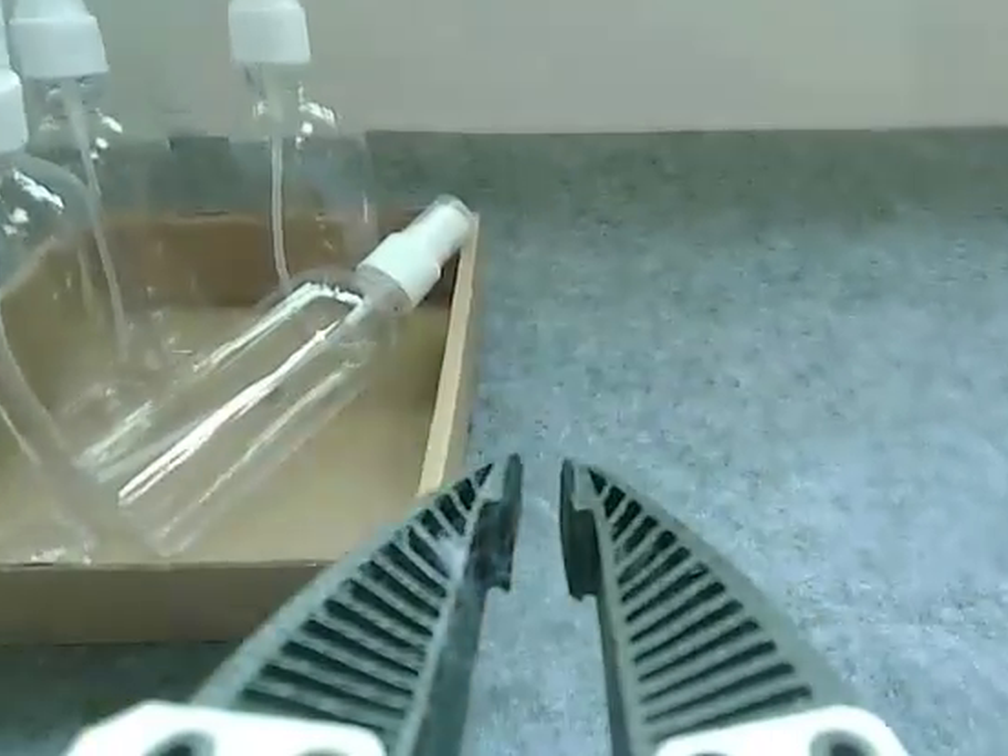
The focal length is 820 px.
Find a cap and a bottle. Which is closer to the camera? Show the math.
Cap: at (57, 39), depth ≈ 23.1 cm
Bottle: at (256, 399), depth ≈ 28.3 cm
Compare the depths: 23.1 < 28.3
Answer: cap
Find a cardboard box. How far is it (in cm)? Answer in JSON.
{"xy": [386, 453], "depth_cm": 26.4}
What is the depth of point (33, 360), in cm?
27.5
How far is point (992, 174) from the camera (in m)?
0.42
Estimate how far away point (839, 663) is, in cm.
21.4
